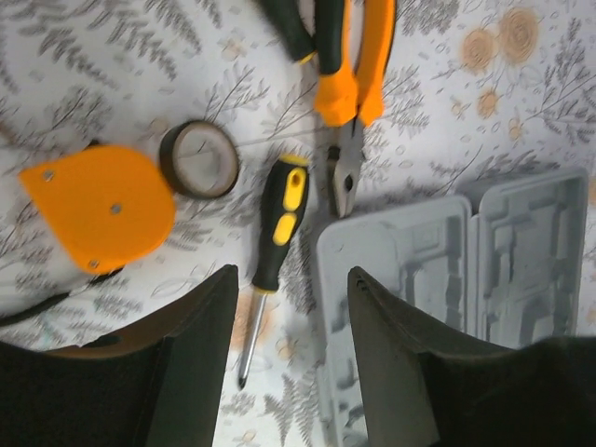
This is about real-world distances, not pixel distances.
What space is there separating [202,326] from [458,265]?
0.225m

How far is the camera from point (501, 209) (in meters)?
0.289

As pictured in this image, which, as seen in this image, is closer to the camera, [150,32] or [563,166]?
[150,32]

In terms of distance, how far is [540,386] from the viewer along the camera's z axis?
38mm

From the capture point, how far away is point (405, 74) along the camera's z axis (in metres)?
0.240

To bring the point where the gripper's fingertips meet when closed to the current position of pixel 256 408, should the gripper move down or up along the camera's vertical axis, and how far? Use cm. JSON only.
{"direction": "down", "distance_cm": 10.8}

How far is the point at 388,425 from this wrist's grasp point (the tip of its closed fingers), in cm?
7.4

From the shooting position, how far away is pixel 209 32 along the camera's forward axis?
7.54 inches

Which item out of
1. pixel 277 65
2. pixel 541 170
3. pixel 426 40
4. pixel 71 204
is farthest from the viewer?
pixel 541 170

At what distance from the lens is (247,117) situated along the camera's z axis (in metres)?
0.208

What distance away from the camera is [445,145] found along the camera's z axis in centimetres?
26.4

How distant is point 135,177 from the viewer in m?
0.174

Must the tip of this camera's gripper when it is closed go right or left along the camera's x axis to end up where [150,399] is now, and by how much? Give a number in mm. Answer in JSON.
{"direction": "left", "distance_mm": 23}

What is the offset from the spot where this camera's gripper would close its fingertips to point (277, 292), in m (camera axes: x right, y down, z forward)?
(-0.012, 0.024, 0.090)

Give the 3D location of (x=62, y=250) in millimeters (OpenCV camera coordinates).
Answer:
(-125, 12, 188)

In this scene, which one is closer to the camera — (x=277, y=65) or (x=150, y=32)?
(x=150, y=32)

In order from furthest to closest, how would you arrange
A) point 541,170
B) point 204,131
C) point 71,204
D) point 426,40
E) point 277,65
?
point 541,170 → point 426,40 → point 277,65 → point 204,131 → point 71,204

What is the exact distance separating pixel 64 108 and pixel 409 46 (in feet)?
0.676

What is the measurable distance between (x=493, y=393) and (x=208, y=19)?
0.209m

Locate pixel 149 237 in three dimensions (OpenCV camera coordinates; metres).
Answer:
(-0.077, 0.005, 0.183)

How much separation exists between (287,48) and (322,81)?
0.029 m

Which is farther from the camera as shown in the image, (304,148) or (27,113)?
(304,148)

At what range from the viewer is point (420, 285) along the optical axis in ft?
0.868

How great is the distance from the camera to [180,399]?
7.8cm

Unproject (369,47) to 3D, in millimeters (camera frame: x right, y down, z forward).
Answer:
(41, -108, 215)

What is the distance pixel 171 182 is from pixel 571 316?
0.362m

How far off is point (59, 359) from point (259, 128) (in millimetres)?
186
